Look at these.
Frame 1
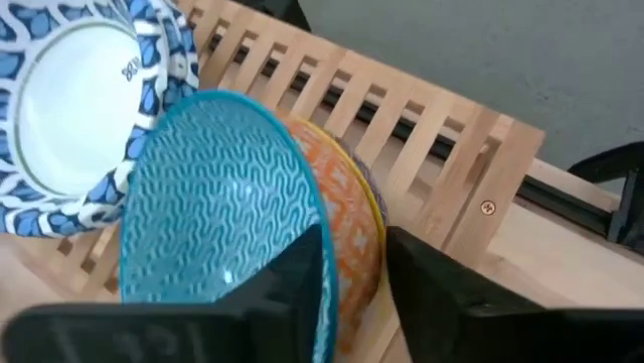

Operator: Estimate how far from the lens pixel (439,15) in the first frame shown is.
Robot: 50.1 inches
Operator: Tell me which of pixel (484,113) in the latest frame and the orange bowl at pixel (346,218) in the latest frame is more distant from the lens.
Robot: pixel (484,113) in the latest frame
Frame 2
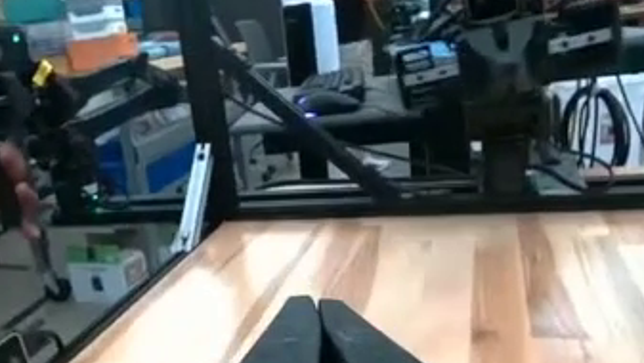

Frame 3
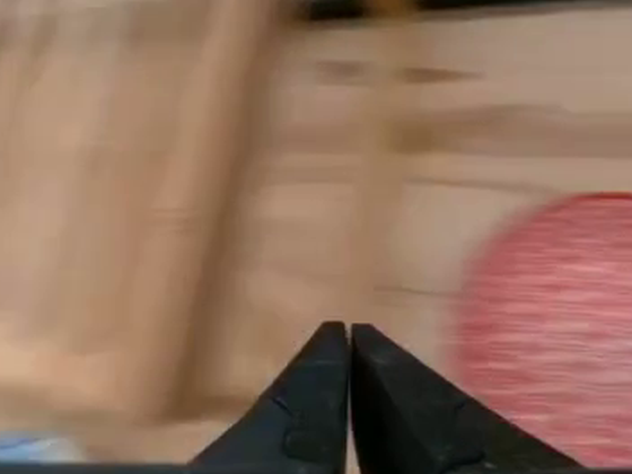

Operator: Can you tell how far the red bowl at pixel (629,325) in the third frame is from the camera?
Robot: 11.0 inches
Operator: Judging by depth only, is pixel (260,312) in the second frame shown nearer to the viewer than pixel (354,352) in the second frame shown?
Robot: no
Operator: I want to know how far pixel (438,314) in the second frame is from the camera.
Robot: 21.4 inches
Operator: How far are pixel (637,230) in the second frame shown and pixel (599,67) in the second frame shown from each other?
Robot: 8.3 inches
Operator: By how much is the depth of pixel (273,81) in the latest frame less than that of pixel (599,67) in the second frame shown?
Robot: 6.4 inches
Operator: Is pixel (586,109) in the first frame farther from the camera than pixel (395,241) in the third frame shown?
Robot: yes
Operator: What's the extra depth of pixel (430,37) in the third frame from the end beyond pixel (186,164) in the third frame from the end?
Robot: 43.8 inches
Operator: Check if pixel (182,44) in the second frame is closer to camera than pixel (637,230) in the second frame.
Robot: no
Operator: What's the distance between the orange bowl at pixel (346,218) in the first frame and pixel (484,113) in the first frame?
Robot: 5.4 inches
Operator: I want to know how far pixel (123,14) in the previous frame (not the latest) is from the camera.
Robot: 120.3 inches
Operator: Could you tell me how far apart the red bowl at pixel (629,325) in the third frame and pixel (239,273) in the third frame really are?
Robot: 8.5 inches
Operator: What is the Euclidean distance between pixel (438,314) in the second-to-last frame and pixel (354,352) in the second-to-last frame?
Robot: 18.9 inches
